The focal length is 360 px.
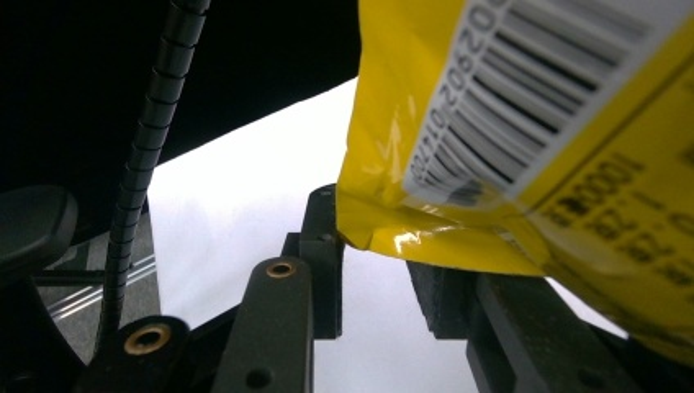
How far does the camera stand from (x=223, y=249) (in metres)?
0.27

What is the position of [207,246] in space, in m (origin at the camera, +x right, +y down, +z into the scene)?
(-0.110, 0.040, 0.281)

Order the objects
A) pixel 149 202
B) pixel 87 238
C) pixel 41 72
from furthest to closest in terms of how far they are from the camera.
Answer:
1. pixel 87 238
2. pixel 41 72
3. pixel 149 202

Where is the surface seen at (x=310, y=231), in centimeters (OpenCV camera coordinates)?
(-0.8, 0.8, 8.3)

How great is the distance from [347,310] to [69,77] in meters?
0.83

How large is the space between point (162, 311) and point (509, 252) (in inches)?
9.96

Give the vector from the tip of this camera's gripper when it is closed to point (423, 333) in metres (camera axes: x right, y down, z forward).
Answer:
(0.034, 0.070, 0.086)

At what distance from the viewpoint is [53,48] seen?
0.69 m

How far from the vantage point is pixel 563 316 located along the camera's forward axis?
0.06 meters

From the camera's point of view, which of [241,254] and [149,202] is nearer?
[241,254]

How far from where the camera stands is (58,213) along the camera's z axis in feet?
0.78

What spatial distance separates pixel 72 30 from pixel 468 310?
2.938 feet

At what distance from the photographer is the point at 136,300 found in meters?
1.13

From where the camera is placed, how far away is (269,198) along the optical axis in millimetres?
301

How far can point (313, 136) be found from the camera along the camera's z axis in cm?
34.7

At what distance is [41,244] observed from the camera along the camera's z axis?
21.9 centimetres

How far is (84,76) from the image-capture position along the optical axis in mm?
736

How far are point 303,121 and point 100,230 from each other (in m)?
1.07

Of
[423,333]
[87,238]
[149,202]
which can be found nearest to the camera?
[423,333]

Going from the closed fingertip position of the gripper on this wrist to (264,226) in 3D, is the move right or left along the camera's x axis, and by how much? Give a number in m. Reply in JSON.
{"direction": "left", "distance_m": 0.074}

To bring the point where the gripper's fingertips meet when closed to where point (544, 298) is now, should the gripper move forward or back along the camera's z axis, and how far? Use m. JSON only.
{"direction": "back", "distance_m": 0.048}

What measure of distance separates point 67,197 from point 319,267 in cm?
25.7

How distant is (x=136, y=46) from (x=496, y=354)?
34.76 inches

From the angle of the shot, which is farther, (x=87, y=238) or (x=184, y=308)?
(x=87, y=238)

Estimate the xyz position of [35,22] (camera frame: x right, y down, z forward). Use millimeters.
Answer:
(-581, -325, 662)

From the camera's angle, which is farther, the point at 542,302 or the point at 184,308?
the point at 184,308

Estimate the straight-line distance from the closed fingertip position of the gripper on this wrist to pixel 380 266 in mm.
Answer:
129
